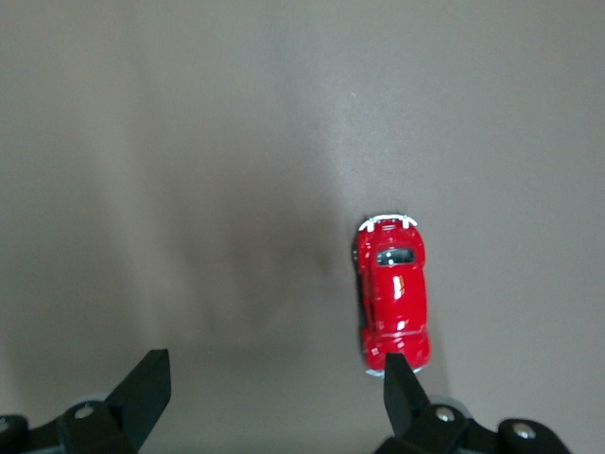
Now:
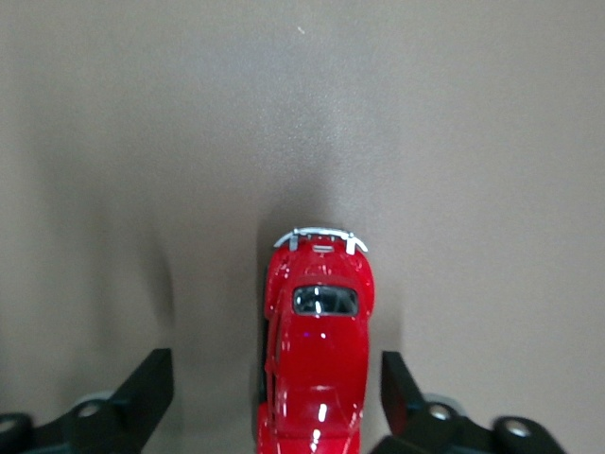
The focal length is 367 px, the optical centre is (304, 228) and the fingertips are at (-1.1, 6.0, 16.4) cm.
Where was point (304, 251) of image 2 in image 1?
[377, 230]
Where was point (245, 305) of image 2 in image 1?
[346, 267]
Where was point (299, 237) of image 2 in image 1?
[373, 223]
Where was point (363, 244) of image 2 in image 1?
[413, 220]
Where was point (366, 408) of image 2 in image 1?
[430, 322]
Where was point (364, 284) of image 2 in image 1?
[417, 245]
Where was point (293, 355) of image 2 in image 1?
[380, 292]
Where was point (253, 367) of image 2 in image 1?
[356, 305]
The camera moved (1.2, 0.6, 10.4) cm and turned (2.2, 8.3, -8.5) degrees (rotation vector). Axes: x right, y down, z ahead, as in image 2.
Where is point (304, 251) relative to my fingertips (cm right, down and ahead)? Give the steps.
Match in image 1: (377, 230)
Lens distortion: small
With the camera's turn undone = (377, 230) rotated by (-2.2, -8.3, 8.5) degrees = (321, 251)
Disparity in x = 321 - 304 = 17 px
Pixels from centre = 321 - 304 = 17 px
Depth = (focal length * move right - pixels from centre * move ahead) / disparity = (367 * 1.2 - 17 * 10.4) / 17 = (440.4 - 176.8) / 17 = 263.6 / 17 = 15.5 cm
Right of the camera = (x - centre x) * depth / focal length = (304 - 304) * 15.5 / 367 = 0.0 cm
Down from the camera = (y - centre y) * depth / focal length = (251 - 228) * 15.5 / 367 = 1.0 cm
Offset = (right, down, depth) - fingertips = (0.0, 1.0, 15.5) - (-1.1, 6.0, 16.4) = (1.1, -5.0, -0.9) cm
Between the fingers? no
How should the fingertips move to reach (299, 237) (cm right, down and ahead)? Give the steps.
Match in image 1: (373, 223)
Lens distortion: small
With the camera's turn undone = (373, 223) rotated by (-2.2, -8.3, 8.5) degrees = (318, 243)
Disparity in x = 318 - 299 = 19 px
Pixels from centre = 318 - 304 = 14 px
Depth = (focal length * move right - pixels from centre * move ahead) / disparity = (367 * 1.2 - 14 * 10.4) / 19 = (440.4 - 145.6) / 19 = 294.8 / 19 = 15.5 cm
Right of the camera = (x - centre x) * depth / focal length = (299 - 304) * 15.5 / 367 = -0.2 cm
Down from the camera = (y - centre y) * depth / focal length = (237 - 228) * 15.5 / 367 = 0.4 cm
Offset = (right, down, depth) - fingertips = (-0.2, 0.4, 15.5) - (-1.1, 6.0, 16.4) = (0.9, -5.6, -0.9) cm
Between the fingers? no
